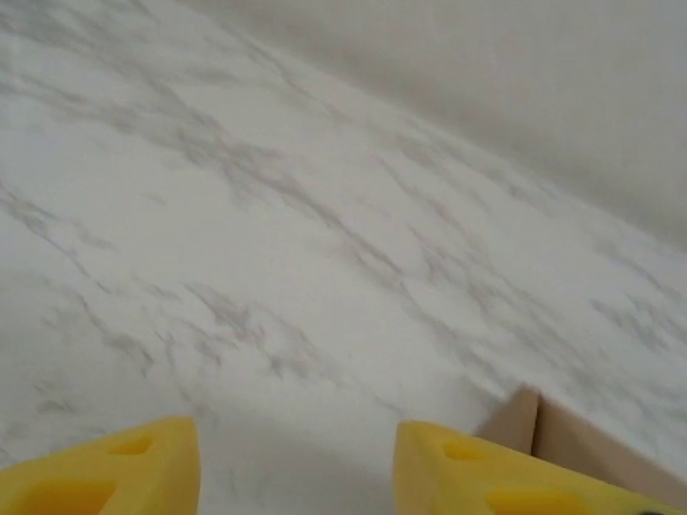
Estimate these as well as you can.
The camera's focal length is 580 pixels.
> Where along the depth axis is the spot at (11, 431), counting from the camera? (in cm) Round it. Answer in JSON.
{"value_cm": 21}
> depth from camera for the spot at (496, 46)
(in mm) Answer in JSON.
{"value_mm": 549}
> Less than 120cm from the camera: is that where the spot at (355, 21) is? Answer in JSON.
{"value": true}
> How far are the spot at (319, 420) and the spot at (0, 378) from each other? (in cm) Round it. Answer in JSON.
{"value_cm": 14}
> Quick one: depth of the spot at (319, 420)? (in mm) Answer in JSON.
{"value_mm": 273}
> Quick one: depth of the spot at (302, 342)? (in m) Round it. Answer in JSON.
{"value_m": 0.30}
